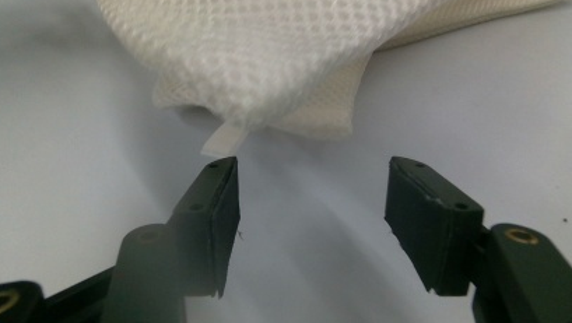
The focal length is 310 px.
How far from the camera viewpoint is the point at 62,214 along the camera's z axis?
148mm

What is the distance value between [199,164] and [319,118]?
70 mm

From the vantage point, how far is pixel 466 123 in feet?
0.571

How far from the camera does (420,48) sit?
21.4 centimetres

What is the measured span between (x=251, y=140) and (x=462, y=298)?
0.123m

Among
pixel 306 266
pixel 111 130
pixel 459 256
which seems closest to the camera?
pixel 459 256

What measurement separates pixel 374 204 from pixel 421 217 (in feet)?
0.230

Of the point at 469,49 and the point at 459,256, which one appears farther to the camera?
the point at 469,49

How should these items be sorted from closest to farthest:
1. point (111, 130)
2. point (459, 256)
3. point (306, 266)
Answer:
point (459, 256) → point (306, 266) → point (111, 130)

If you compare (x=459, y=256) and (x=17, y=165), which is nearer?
(x=459, y=256)

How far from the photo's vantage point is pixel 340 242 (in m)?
0.137

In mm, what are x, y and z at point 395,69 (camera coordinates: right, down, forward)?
(73, -62, 202)

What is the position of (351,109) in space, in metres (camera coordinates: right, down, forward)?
(0.038, -0.030, 0.176)

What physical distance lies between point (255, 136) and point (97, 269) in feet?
0.323

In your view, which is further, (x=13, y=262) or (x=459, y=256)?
(x=13, y=262)

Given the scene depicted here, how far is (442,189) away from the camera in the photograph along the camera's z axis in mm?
77

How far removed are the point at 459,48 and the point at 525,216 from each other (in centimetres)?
12.8

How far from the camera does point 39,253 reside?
5.42 inches

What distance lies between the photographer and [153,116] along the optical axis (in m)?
0.184

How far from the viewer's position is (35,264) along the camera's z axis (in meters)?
0.135

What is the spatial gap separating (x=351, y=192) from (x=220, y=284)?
93 mm

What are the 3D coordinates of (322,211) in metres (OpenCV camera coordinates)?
(0.017, 0.024, 0.146)

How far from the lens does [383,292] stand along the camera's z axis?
0.125 meters
